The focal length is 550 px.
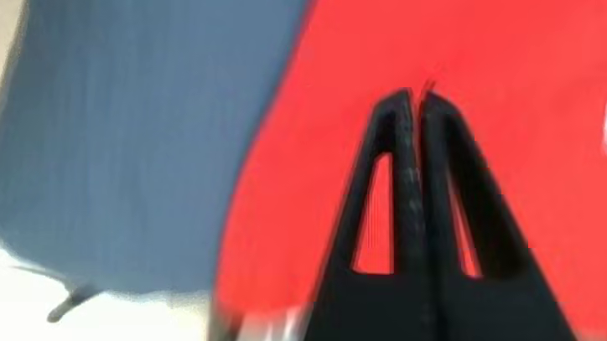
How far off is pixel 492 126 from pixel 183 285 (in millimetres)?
211

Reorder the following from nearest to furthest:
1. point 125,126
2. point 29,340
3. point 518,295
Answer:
1. point 518,295
2. point 125,126
3. point 29,340

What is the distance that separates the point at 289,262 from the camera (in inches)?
13.02

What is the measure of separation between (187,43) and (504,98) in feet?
0.613

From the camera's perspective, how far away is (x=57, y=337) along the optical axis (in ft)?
2.984

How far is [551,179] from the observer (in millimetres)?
333

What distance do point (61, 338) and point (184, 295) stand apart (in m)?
0.663

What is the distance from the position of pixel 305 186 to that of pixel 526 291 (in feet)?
0.765

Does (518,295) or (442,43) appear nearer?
(518,295)

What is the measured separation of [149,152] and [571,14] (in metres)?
0.264

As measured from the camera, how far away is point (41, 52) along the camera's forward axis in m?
0.305

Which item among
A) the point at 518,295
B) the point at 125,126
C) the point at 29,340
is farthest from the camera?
the point at 29,340

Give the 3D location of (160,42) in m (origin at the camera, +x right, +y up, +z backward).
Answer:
(-0.073, 0.067, -0.287)

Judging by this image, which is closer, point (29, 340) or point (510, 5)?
point (510, 5)

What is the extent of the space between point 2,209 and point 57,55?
0.093 meters

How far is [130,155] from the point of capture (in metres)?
0.302

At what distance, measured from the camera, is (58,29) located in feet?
0.981

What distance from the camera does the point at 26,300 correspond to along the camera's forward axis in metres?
0.906

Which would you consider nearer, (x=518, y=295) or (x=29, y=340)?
(x=518, y=295)

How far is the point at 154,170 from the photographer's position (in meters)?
0.304

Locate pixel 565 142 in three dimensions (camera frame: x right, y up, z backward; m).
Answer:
(0.168, 0.018, -0.331)

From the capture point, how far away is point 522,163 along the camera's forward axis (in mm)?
328

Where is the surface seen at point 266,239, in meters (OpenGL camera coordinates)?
(-0.020, -0.039, -0.322)
